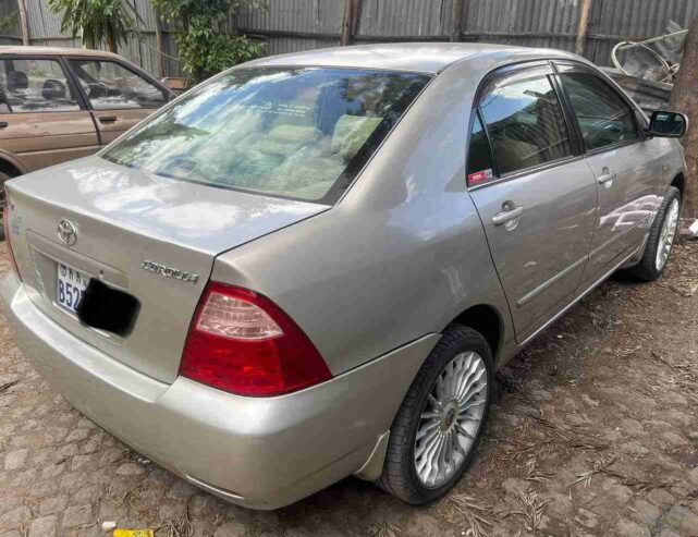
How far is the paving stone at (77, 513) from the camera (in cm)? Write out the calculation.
Opposite edges: (62, 518), (92, 518)
Real size ≈ 11.5 cm
Apparent size = 92 − 62 = 30 px
Focal length ≈ 590 px
Depth = focal length × real size / apparent size = 590 × 11.5 / 30 = 226.2 cm
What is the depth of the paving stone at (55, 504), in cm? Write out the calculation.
Opposite edges: (39, 508), (67, 502)
Real size ≈ 10.8 cm
Apparent size = √((67 − 39)² + (508 − 502)²) = 29 px
Depth = focal length × real size / apparent size = 590 × 10.8 / 29 = 219.7 cm
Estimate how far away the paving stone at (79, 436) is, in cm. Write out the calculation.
Opposite edges: (66, 437), (90, 432)
Real size ≈ 10.8 cm
Apparent size = √((90 − 66)² + (437 − 432)²) = 25 px
Depth = focal length × real size / apparent size = 590 × 10.8 / 25 = 254.9 cm
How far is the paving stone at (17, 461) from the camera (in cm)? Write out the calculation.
Opposite edges: (4, 459), (26, 459)
Real size ≈ 9.2 cm
Apparent size = 26 − 4 = 22 px
Depth = focal length × real size / apparent size = 590 × 9.2 / 22 = 246.7 cm
